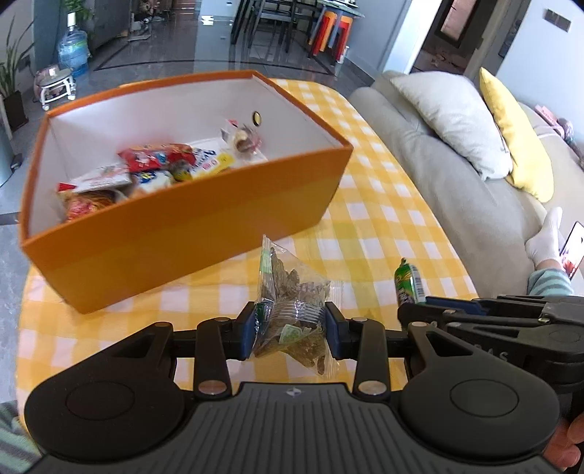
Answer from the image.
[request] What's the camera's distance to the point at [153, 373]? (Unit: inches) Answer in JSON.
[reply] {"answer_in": 2.4}
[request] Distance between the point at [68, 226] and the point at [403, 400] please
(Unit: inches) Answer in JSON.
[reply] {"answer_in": 7.4}
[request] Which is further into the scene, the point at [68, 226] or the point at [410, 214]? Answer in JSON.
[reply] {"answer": "point at [410, 214]"}
